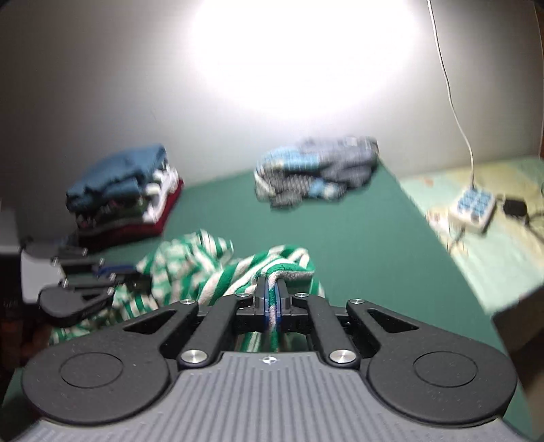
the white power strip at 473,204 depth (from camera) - 0.454 m
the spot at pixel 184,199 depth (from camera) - 0.618 m
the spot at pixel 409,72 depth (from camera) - 0.506 m
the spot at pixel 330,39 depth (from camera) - 0.478 m
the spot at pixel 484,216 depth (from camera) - 0.414 m
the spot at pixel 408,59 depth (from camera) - 0.486 m
